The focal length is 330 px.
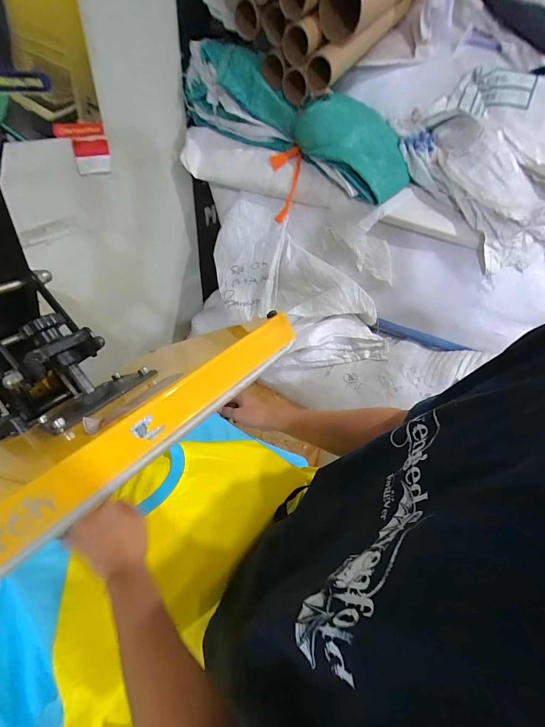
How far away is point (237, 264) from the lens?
901mm

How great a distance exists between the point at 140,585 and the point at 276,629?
0.519 ft

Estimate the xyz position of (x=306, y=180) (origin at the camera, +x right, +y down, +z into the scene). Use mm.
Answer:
(73, -391, 798)

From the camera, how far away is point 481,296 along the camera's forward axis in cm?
75.0

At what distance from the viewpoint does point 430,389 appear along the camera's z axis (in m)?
0.748

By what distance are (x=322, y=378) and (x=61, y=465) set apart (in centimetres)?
68.7

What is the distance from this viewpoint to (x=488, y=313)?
75.5cm

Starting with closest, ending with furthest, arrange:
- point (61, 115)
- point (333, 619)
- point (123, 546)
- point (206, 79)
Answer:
1. point (333, 619)
2. point (123, 546)
3. point (61, 115)
4. point (206, 79)

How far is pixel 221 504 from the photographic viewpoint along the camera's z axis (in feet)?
1.587

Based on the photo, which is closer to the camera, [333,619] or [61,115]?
[333,619]

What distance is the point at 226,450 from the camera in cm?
56.6

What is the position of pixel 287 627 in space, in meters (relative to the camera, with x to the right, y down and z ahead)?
(0.014, 0.251, 0.285)

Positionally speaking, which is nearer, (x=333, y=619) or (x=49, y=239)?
(x=333, y=619)

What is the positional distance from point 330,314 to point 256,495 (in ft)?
1.596

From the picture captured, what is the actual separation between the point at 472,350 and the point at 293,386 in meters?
0.415

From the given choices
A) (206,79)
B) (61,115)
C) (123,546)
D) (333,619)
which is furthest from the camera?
(206,79)

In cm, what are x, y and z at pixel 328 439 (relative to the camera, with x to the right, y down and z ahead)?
(8.9, 12.8, 52.4)

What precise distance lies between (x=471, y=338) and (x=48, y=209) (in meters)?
0.906

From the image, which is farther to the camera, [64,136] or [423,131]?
[423,131]

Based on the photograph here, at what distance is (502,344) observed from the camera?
0.761 m

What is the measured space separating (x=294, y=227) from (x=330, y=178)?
0.388 ft

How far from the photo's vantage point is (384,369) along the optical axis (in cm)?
80.7

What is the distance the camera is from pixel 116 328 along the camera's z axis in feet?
2.879
